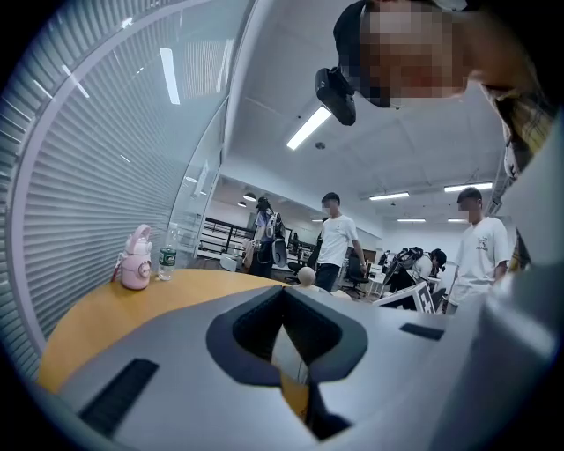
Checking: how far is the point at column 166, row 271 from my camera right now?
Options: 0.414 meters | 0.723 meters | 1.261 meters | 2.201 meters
0.414 meters
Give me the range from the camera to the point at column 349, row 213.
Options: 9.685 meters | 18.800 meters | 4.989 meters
4.989 meters
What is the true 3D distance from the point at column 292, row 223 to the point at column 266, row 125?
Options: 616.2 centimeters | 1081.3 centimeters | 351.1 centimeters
351.1 centimeters
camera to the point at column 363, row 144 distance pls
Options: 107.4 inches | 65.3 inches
107.4 inches
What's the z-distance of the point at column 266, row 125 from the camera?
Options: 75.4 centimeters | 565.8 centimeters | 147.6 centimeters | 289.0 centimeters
289.0 centimeters
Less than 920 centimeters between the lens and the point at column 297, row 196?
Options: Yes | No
Yes
